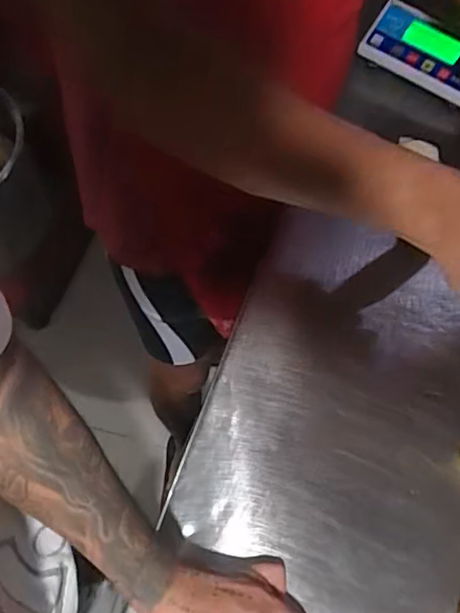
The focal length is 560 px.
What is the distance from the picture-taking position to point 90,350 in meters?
1.320

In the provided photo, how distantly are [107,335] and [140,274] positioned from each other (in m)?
0.582

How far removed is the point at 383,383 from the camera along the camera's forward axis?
58.8 cm

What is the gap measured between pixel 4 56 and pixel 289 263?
27.62 inches

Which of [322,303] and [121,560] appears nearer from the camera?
[121,560]

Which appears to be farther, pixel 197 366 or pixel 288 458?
pixel 197 366

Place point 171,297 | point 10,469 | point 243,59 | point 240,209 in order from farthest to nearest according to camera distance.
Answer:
point 171,297 → point 240,209 → point 243,59 → point 10,469

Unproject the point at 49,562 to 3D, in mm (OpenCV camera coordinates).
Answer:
(-152, 216, 472)

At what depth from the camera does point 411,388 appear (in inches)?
23.07

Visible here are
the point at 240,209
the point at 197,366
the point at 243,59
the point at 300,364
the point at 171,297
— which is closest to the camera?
the point at 243,59

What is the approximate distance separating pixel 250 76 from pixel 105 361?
0.907 m

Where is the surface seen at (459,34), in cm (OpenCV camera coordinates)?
(28.2, -33.4, 69.7)

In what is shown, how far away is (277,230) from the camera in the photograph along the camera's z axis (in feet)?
2.279

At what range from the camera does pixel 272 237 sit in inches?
27.57

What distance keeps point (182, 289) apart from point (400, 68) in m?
0.408

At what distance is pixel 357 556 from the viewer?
504mm

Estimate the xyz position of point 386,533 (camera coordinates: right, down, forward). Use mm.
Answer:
(145, 210, 513)

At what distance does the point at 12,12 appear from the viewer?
954 mm

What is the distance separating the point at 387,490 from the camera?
53.2cm

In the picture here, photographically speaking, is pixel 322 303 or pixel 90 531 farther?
pixel 322 303

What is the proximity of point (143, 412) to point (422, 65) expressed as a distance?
94.5 cm

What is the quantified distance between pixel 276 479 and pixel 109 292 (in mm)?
815

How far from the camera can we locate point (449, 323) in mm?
621
